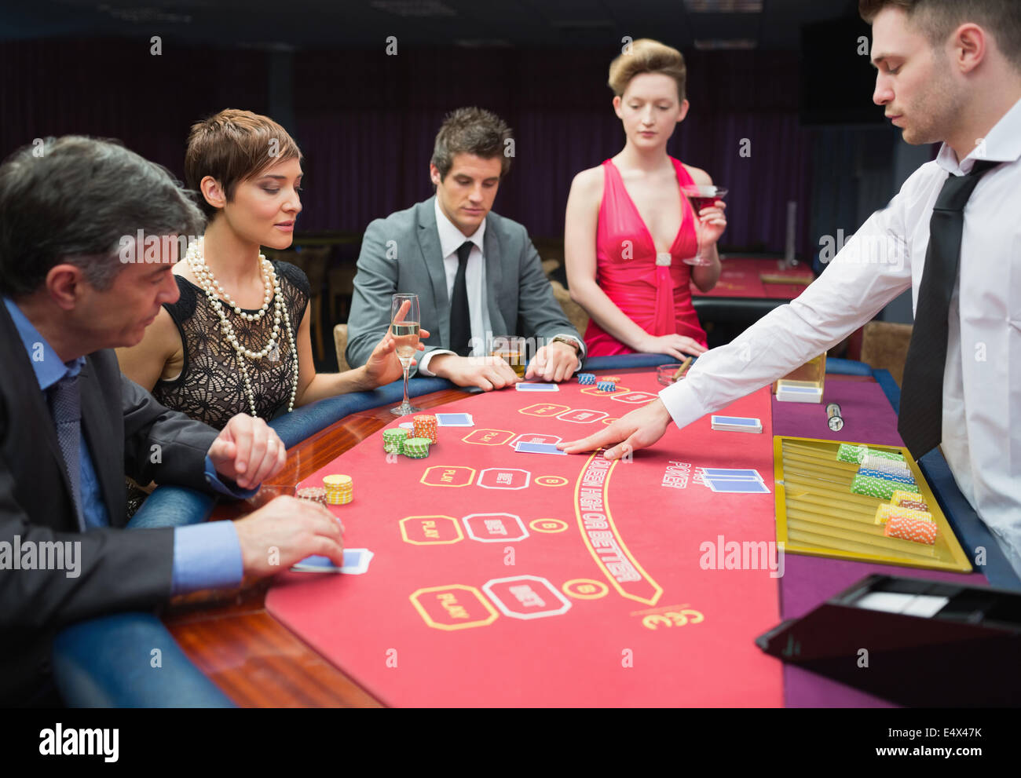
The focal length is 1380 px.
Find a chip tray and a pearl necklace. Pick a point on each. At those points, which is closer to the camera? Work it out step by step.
Chip tray: pixel (848, 513), depth ≈ 206.7 cm
Pearl necklace: pixel (225, 323), depth ≈ 257.4 cm
Comparison: 206.7 < 257.4
Answer: chip tray
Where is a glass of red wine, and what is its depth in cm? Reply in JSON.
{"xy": [697, 204], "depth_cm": 338.4}
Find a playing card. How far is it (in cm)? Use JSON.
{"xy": [326, 566], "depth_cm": 187.3}
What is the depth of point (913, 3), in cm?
208.5
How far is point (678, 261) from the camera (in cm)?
355.7
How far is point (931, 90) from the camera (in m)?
2.112
